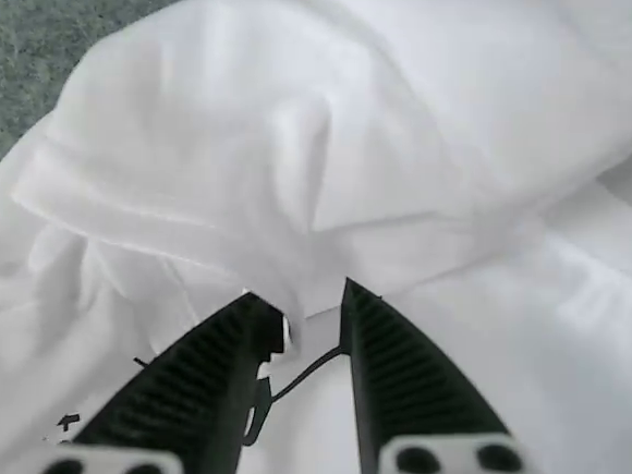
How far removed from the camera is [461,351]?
6.25 inches

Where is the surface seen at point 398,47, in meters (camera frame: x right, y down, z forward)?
(0.024, -0.054, 0.142)

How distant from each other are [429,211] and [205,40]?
0.084 m

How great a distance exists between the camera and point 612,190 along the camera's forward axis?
15.0cm

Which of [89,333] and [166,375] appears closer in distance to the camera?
[166,375]

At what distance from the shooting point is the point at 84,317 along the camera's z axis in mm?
171

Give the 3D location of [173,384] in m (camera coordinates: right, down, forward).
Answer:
(-0.027, 0.028, 0.094)

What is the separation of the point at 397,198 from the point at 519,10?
0.198 feet

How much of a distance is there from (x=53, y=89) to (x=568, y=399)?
0.674 ft

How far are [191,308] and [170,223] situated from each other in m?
0.030

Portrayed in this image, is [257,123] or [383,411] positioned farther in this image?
[257,123]

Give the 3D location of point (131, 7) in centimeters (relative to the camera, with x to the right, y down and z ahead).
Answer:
(-6.3, -7.8, 16.7)

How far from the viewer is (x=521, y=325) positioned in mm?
158

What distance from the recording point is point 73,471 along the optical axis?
0.072m

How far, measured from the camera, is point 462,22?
5.41 inches

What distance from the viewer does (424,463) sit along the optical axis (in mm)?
76

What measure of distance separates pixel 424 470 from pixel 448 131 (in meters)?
0.098

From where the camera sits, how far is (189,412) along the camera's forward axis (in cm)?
8.8

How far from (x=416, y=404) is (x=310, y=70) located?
99 millimetres

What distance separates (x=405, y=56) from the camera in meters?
0.142
